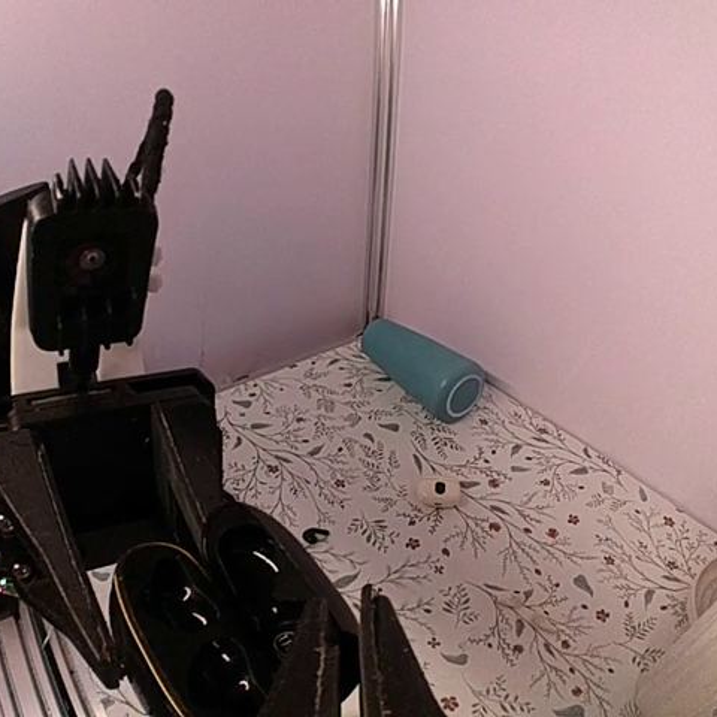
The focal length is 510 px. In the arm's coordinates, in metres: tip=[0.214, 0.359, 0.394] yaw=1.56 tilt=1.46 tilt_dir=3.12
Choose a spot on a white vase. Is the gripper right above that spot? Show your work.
White vase: at (674, 693)
Where the gripper would land: below the picture
Gap right in the picture ≈ 0.291 m
Gap up in the picture ≈ 0.056 m
Picture right, in the arm's axes = (cos(yaw), sin(yaw)) = (cos(1.56), sin(1.56)) = (0.011, 1.000)
Picture up, in the arm's axes = (-sin(yaw), cos(yaw)) = (-1.000, 0.011)
Move = gap right × picture right + gap up × picture up = 0.291 × (0.011, 1.000) + 0.056 × (-1.000, 0.011) = (-0.053, 0.292) m
Goal = tip + move = (0.214, 0.359) + (-0.053, 0.292) = (0.161, 0.651) m
Length of the move = √((-0.053)² + 0.292²) = 0.297 m
Lined up (within 0.02 m)? 0.297 ≥ 0.02, so no
